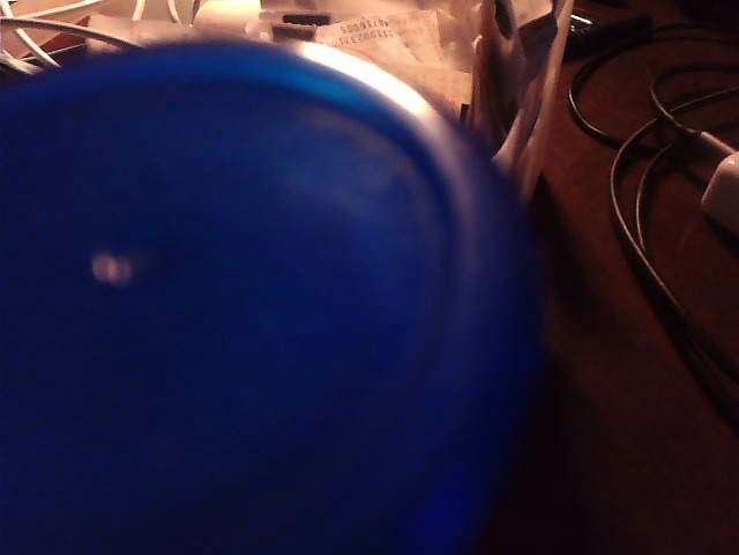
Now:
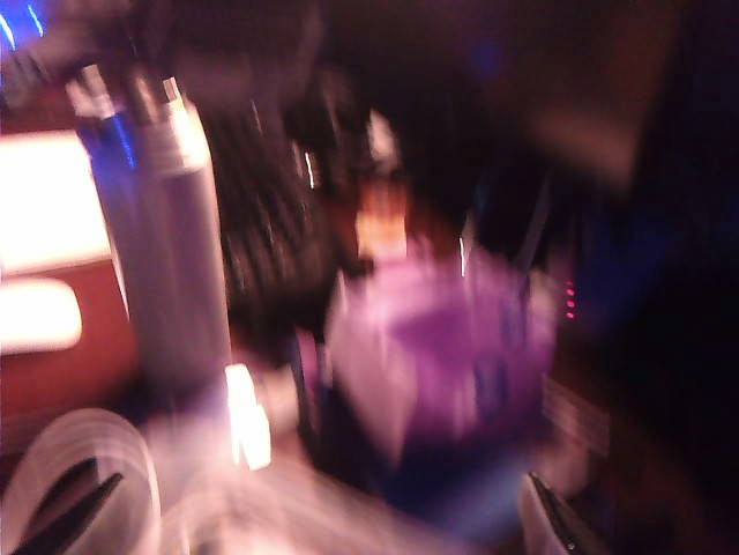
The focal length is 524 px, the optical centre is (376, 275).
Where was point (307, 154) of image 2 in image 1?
out of view
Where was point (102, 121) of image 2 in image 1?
out of view
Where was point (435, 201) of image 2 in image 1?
out of view
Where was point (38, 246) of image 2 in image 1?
out of view
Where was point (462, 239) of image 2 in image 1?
out of view
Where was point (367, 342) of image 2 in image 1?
out of view
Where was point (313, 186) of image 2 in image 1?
out of view
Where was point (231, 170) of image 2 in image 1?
out of view
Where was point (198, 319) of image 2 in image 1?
out of view
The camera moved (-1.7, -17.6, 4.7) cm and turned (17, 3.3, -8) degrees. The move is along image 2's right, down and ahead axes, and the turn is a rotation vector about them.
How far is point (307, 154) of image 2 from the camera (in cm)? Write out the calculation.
Match in image 1: out of view, so can't triangulate
Depth ~ 68.8 cm
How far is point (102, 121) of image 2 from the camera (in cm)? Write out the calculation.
Match in image 1: out of view, so can't triangulate
Depth ~ 29.6 cm
